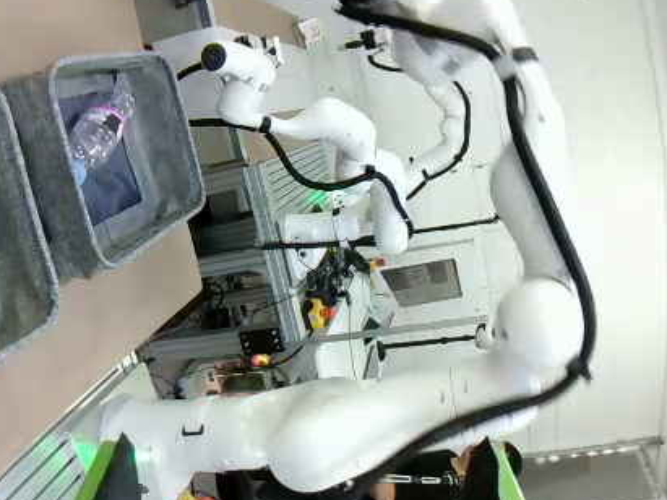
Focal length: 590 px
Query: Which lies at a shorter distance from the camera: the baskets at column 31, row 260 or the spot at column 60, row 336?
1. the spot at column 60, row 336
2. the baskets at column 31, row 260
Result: 2
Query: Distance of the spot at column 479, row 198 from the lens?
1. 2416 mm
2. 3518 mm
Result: 2
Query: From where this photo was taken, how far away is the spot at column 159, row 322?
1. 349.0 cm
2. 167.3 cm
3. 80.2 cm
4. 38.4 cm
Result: 3
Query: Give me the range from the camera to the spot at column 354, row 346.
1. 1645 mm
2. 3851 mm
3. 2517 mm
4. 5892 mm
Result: 3
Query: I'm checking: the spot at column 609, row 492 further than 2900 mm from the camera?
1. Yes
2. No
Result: 1
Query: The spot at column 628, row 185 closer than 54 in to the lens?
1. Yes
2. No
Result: 2
